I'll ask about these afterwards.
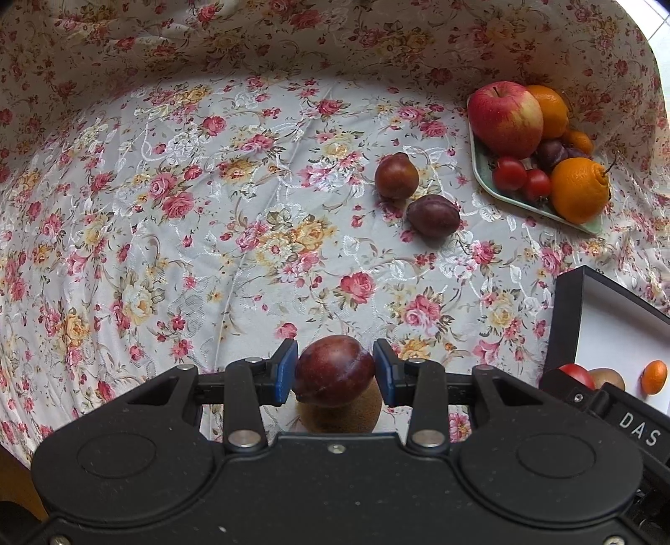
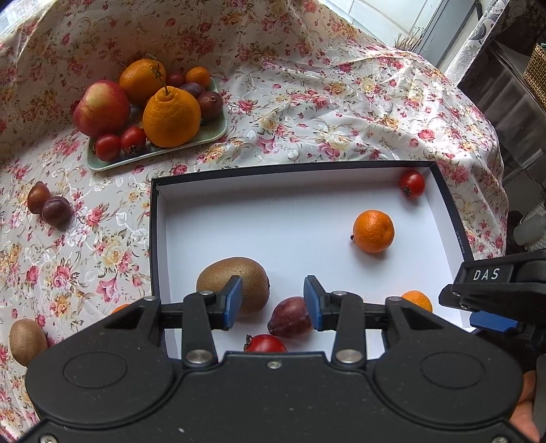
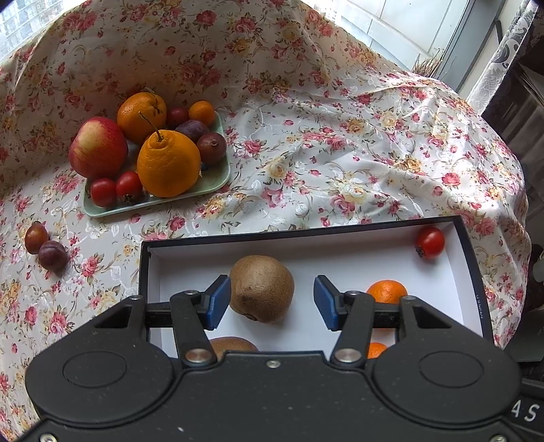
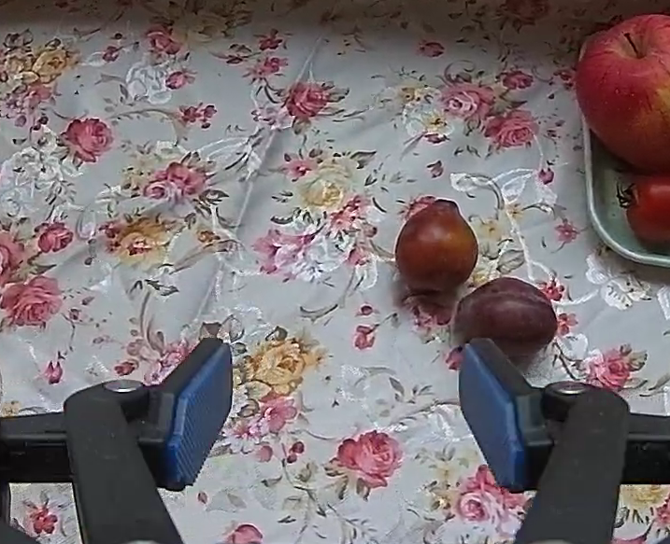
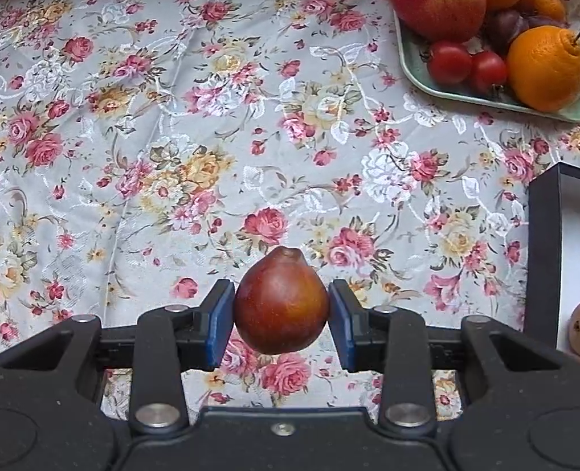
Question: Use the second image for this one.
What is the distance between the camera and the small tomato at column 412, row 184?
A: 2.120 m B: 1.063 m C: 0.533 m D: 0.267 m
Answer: D

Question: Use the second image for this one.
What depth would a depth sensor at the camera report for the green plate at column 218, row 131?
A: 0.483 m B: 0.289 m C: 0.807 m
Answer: B

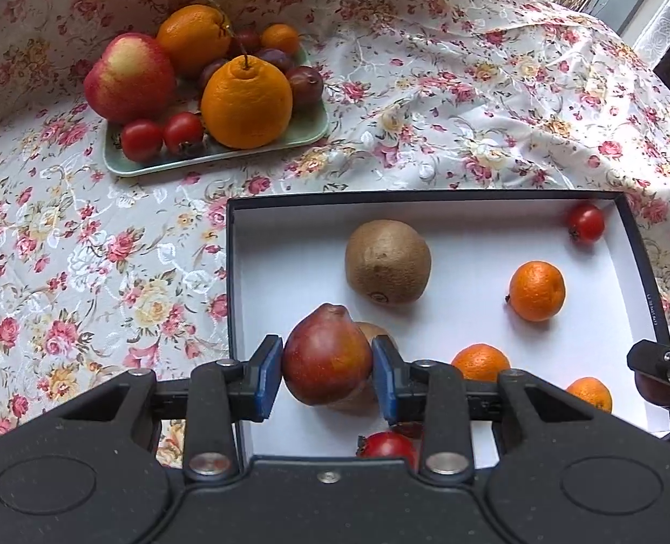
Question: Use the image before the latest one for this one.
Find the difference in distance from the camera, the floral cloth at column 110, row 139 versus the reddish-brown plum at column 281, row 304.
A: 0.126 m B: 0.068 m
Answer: A

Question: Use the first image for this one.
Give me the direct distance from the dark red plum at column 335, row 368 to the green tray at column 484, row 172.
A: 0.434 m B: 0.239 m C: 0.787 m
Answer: B

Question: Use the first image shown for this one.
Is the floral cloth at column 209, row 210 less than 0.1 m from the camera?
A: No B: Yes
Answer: A

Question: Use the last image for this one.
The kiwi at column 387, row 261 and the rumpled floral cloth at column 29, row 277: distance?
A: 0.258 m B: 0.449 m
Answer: A

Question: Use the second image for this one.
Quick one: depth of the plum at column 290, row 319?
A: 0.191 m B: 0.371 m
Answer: A

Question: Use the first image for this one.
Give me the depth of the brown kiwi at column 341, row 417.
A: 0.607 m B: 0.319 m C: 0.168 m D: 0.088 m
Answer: C

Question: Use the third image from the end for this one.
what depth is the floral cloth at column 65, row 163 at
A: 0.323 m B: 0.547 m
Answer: A

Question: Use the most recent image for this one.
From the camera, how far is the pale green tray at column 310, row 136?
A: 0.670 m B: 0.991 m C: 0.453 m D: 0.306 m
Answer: D

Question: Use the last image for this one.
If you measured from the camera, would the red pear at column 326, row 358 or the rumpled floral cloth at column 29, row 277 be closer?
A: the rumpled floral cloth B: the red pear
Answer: B

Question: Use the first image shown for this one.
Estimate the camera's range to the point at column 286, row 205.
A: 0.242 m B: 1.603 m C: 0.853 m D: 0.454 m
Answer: A

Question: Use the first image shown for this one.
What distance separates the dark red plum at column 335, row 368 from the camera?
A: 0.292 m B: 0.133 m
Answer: B

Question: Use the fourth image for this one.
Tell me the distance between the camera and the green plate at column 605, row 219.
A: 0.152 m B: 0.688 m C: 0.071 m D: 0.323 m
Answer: D

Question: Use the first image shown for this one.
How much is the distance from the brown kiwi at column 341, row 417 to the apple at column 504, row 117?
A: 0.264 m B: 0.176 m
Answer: A

